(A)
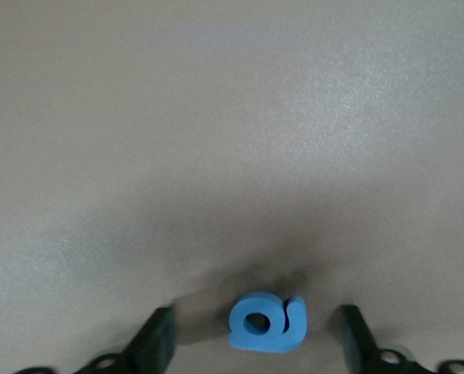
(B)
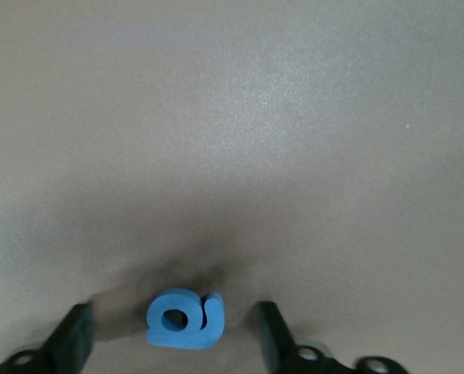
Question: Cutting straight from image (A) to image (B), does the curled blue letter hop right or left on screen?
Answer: left

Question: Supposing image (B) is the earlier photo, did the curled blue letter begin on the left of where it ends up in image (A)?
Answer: yes

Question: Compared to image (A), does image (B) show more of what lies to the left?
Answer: no

